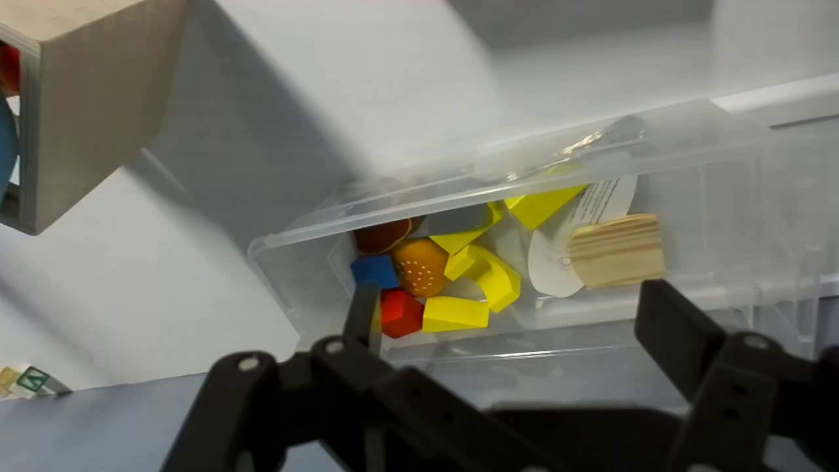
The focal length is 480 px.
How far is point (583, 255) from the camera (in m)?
0.379
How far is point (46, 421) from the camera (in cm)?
63.9
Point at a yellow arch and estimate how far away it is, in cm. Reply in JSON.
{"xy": [497, 281], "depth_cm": 40.5}
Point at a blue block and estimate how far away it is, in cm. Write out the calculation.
Location: (375, 271)
Opposite edges: (352, 274), (395, 271)
Span in pixels = √((395 − 352)² + (274 − 271)²) = 43 px
True span ≈ 3.8 cm
Distance from the camera = focal length × true span ÷ span in pixels = 480 × 3.8 ÷ 43 = 42.4 cm
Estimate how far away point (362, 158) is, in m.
0.398
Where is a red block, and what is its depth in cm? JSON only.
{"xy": [401, 314], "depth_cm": 40.8}
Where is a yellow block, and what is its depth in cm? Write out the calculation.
Location: (455, 314)
Opposite edges: (423, 314), (489, 314)
Span in pixels = 489 − 423 = 66 px
True span ≈ 5.7 cm
Distance from the camera = focal length × true span ÷ span in pixels = 480 × 5.7 ÷ 66 = 41.5 cm
